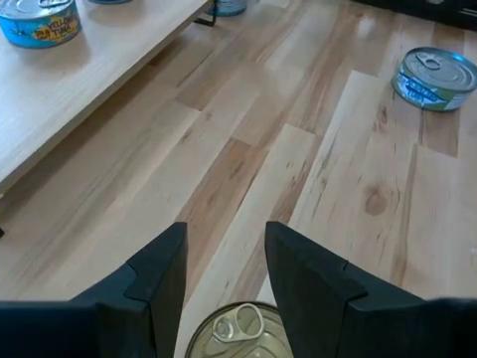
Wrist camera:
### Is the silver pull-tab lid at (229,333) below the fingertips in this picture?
Yes.

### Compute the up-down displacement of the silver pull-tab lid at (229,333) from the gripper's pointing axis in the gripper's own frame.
The gripper's vertical error to the silver pull-tab lid at (229,333), expressed in its own frame, is 102mm down.

